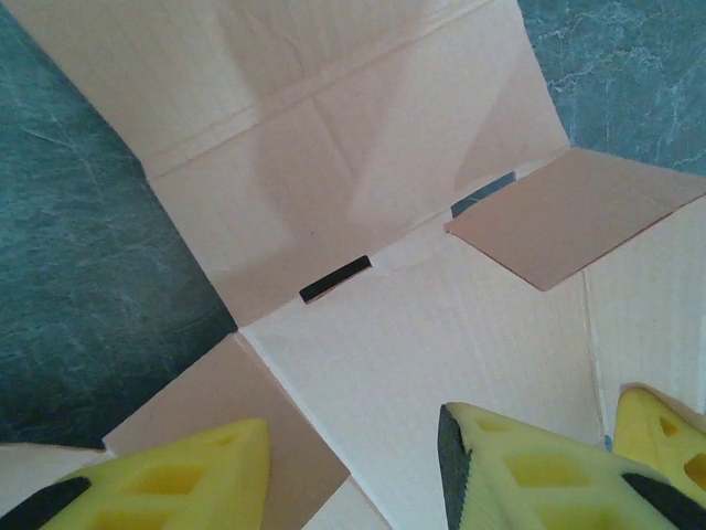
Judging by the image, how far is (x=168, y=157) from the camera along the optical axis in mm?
102

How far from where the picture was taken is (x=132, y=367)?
11.4 centimetres

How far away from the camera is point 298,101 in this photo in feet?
0.340

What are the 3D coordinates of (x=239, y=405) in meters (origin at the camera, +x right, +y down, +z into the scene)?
(-0.023, 0.030, 0.091)

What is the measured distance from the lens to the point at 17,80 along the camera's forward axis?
9.1 cm

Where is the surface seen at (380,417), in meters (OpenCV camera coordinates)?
(0.010, 0.047, 0.135)

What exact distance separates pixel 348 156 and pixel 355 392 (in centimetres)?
6.8

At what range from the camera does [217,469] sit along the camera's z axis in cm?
6.8

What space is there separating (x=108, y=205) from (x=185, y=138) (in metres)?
0.025

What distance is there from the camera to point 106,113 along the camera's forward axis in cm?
9.9

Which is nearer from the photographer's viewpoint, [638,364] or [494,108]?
[494,108]

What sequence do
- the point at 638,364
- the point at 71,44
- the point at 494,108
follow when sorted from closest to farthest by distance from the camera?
1. the point at 71,44
2. the point at 494,108
3. the point at 638,364

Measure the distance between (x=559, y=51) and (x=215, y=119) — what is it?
138 millimetres

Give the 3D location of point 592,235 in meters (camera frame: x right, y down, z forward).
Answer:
(0.052, -0.006, 0.092)

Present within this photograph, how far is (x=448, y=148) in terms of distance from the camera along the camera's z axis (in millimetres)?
110

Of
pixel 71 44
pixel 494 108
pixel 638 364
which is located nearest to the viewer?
pixel 71 44

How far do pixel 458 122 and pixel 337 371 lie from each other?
0.078m

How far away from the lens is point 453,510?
78 millimetres

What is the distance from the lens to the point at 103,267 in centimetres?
10.6

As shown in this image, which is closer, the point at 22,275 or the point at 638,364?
the point at 22,275

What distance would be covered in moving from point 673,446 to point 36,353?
181 mm

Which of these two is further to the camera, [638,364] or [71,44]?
[638,364]

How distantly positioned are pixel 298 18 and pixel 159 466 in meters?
0.099
